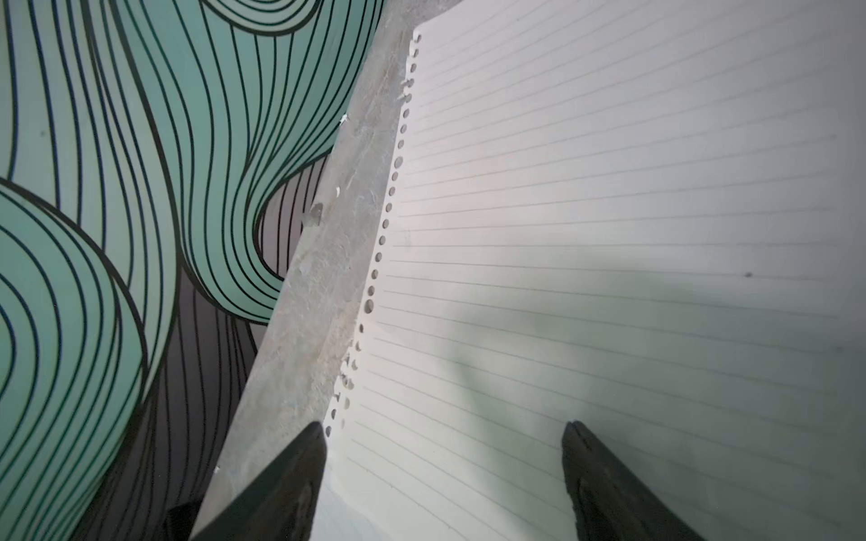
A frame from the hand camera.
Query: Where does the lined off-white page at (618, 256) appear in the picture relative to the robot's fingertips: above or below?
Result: Above.
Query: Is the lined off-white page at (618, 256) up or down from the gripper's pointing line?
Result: up
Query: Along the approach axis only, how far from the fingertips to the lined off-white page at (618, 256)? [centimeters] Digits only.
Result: 3.1
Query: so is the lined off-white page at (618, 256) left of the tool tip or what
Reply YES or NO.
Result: NO.
